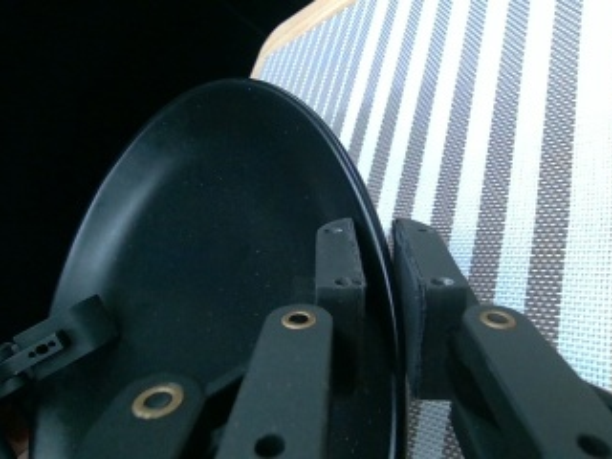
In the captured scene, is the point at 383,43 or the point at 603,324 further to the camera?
the point at 383,43

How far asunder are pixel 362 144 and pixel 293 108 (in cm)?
11.2

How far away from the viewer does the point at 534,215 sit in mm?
145

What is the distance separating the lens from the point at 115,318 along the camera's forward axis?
204 mm

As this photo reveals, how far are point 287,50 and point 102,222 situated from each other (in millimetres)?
241

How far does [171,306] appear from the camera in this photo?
182 millimetres

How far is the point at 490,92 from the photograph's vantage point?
18.2cm

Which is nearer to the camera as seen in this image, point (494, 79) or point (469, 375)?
point (469, 375)

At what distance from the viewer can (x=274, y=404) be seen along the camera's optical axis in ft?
0.168

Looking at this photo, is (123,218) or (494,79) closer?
(494,79)

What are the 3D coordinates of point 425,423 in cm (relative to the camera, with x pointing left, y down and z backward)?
(-4.2, 6.9, -14.3)

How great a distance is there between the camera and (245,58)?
118.0 cm

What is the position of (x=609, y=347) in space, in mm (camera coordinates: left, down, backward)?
(-87, 34, -112)

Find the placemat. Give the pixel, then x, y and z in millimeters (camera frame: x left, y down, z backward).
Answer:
(509, 144), at (-84, -35, -164)

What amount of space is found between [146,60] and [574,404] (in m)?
1.135

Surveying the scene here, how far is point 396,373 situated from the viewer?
7.9 cm

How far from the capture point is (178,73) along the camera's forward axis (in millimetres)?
1067

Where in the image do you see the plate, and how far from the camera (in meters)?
(222,249), 0.174 meters

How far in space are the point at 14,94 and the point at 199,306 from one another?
3.037 ft
